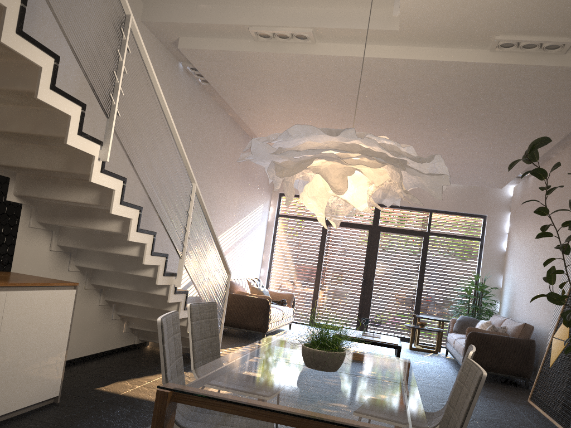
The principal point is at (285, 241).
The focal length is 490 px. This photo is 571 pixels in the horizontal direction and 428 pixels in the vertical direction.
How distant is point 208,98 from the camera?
23.4 feet

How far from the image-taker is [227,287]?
238 inches

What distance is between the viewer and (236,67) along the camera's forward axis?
568 centimetres

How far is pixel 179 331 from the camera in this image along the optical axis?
254 cm

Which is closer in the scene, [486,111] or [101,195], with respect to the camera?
[101,195]

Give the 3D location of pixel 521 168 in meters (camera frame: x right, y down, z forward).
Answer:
(3.97, -1.22, 8.29)

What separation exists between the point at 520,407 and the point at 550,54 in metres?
3.84

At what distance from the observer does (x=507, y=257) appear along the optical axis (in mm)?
10081

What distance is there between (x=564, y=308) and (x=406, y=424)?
5.21 meters

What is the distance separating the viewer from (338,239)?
11.2 m

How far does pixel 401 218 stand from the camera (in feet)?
35.8

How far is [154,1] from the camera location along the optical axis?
16.7 feet

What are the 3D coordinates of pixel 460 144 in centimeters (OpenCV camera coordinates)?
(262, -146, 741)

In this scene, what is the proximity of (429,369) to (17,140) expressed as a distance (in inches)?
247

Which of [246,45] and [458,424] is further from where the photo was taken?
[246,45]

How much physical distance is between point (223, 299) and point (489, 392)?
3.62 meters

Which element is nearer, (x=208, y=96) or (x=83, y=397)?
(x=83, y=397)

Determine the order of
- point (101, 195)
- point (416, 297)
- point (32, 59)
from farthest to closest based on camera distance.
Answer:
point (416, 297) > point (101, 195) > point (32, 59)

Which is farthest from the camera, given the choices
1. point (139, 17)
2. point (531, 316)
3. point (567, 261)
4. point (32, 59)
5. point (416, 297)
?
point (416, 297)

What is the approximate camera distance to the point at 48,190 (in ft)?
12.0

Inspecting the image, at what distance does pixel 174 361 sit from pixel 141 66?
7.24ft

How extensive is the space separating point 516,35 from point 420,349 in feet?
21.0

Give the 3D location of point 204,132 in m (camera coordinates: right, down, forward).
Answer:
(-1.17, -1.57, 7.13)
